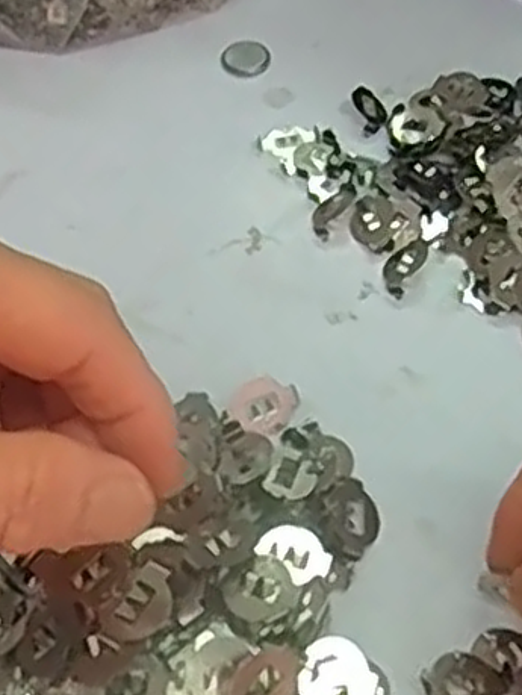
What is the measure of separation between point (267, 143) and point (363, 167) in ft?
0.12

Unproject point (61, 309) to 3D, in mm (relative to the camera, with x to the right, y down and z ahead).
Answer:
(-39, -8, 192)

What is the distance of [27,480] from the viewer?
7.44 inches

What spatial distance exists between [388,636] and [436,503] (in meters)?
0.04

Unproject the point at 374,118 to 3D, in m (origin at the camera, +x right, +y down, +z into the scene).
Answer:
(0.042, -0.084, 0.351)

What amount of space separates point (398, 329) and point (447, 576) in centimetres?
7.8

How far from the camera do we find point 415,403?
11.41 inches

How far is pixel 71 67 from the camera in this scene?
0.38 meters

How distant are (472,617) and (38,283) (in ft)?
0.46

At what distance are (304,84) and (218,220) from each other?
3.05 inches

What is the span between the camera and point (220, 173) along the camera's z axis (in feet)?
1.13

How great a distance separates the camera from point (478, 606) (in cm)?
25.4

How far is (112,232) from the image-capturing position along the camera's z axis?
0.33 m

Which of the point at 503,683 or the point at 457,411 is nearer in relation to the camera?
the point at 503,683

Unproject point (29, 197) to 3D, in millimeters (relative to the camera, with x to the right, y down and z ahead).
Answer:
(-82, -53, 344)

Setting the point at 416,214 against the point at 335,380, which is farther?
the point at 416,214

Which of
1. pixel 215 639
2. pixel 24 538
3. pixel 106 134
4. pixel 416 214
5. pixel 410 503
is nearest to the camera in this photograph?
pixel 24 538

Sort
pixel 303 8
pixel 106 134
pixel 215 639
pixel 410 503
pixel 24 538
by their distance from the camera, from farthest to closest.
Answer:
pixel 303 8 → pixel 106 134 → pixel 410 503 → pixel 215 639 → pixel 24 538

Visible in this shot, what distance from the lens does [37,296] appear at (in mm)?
189

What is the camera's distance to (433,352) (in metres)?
0.30

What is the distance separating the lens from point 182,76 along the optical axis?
373mm

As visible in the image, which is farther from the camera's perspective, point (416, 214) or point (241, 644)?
point (416, 214)

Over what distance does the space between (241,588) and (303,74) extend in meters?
0.21
